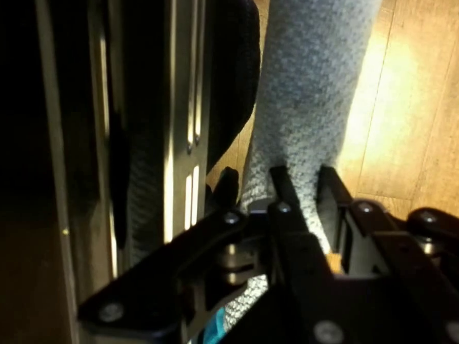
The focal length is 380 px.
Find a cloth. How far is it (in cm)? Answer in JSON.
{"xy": [325, 4], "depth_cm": 14.4}
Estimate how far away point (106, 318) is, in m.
0.081
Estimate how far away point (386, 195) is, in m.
1.052
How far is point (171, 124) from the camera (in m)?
0.146
